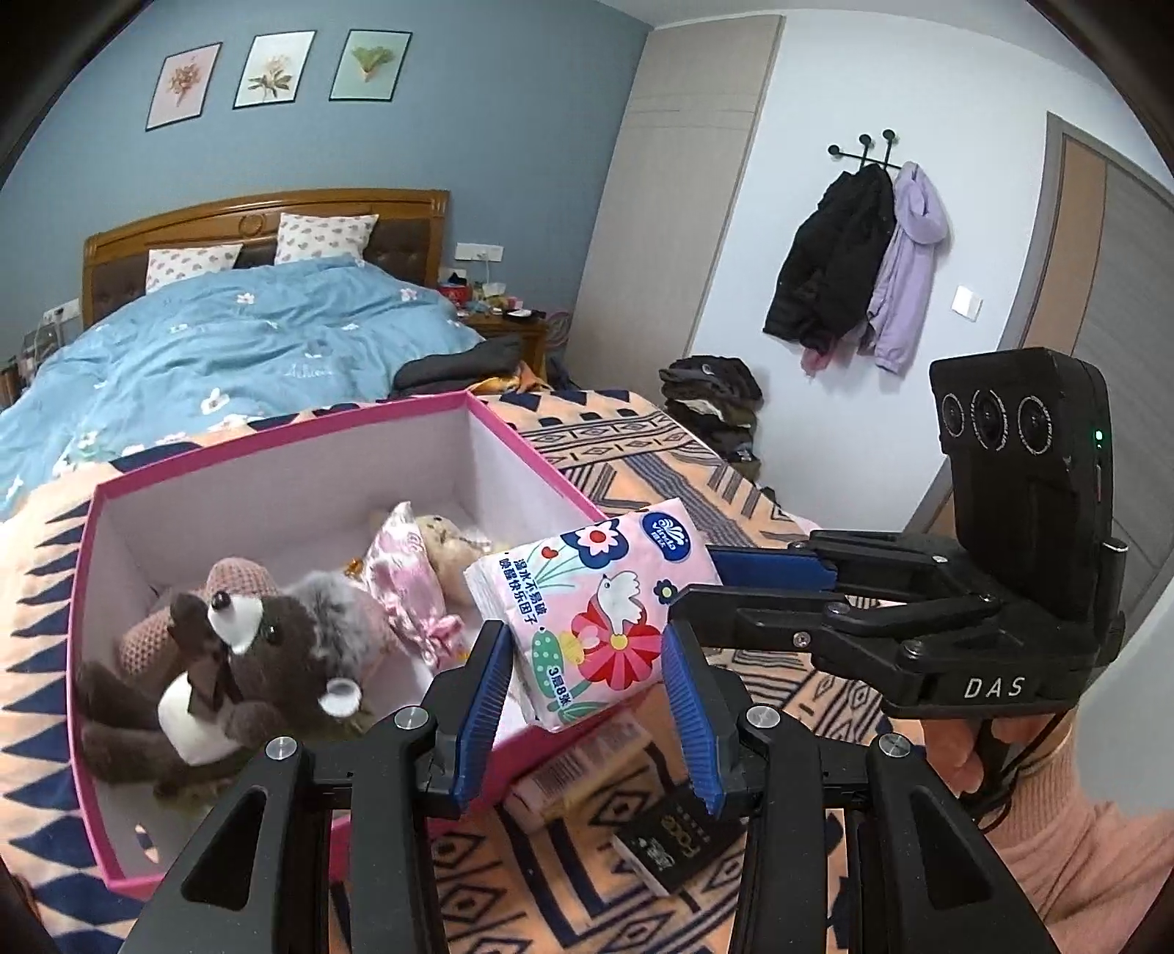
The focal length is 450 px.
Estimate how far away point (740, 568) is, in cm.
15.7
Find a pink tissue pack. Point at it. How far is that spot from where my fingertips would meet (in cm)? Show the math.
Where the fingertips would meet: at (589, 636), depth ≈ 13.1 cm
Pink tissue pack: at (598, 621), depth ≈ 12.5 cm
Ahead = object depth - fingertip depth = 12.5 - 13.1 = -0.6 cm
Right of the fingertips ≈ 0.2 cm
Down from the fingertips ≈ -0.6 cm
Total distance = sqrt(ahead^2 + right^2 + down^2) = sqrt((-0.6)^2 + 0.2^2 + (-0.6)^2) = 0.9 cm
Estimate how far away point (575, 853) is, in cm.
19.4
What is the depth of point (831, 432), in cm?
140.6
